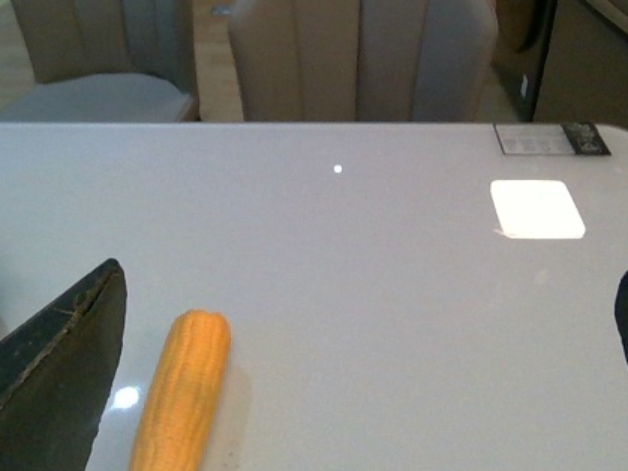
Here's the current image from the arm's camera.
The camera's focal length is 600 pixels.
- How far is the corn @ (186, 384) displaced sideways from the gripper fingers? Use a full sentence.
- Lining my fingers up with the corn @ (186, 384) takes a sideways move of 103mm to the left.
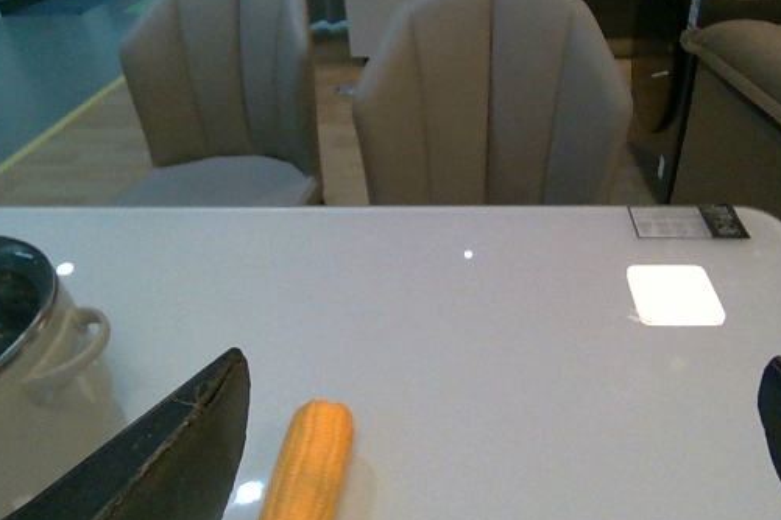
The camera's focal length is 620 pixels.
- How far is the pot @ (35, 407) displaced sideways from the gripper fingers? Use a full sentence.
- Lining my fingers up with the pot @ (35, 407) takes a sideways move of 285mm to the left.
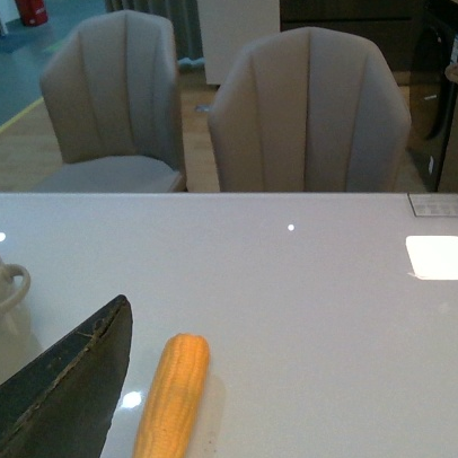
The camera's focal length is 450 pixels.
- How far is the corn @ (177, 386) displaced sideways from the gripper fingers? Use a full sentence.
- Lining my fingers up with the corn @ (177, 386) takes a sideways move of 104mm to the left.
